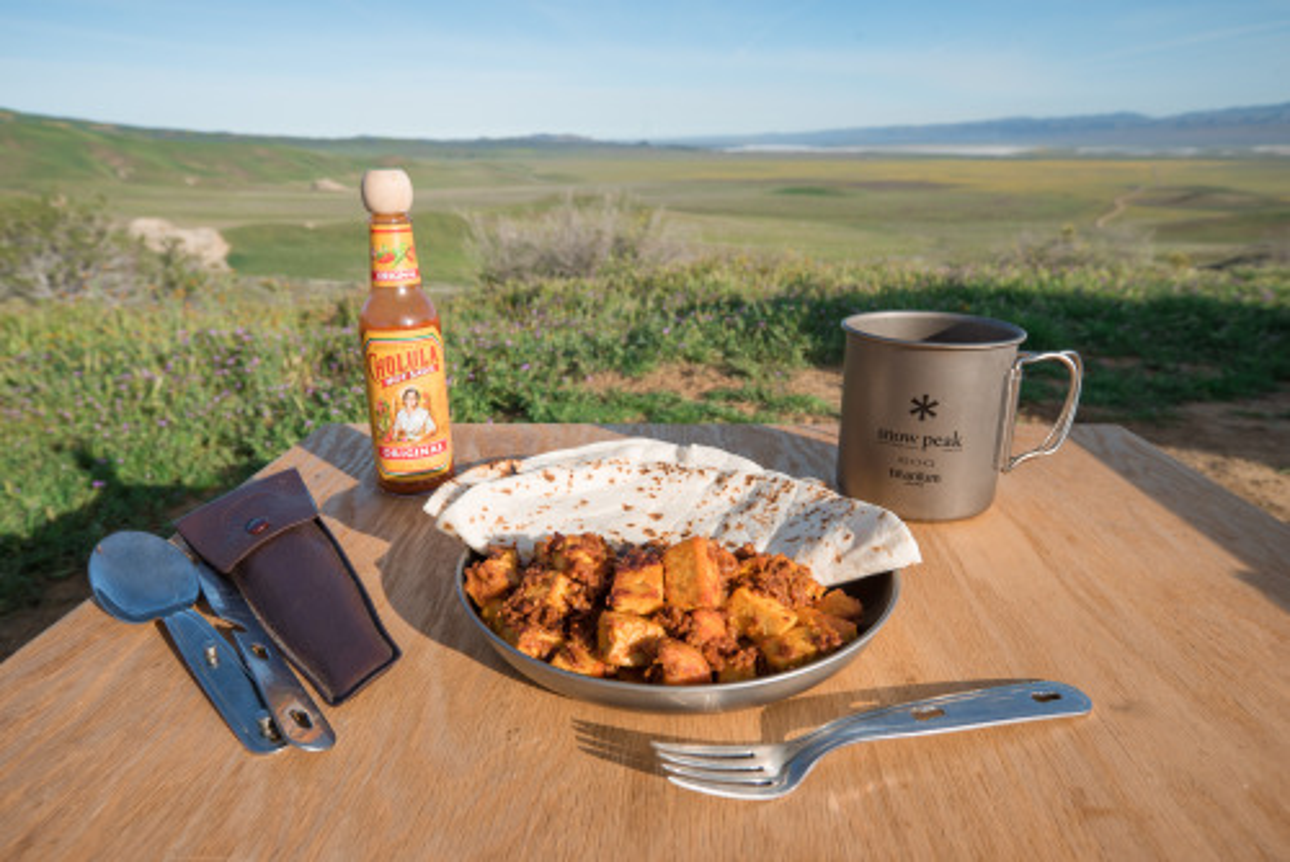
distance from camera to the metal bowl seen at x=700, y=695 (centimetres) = 29.6
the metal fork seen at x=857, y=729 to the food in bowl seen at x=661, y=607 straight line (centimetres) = 7.9
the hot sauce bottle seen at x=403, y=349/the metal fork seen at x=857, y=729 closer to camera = metal fork
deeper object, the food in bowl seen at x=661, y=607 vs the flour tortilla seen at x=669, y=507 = flour tortilla
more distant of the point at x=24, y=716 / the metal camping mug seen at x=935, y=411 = metal camping mug seen at x=935, y=411
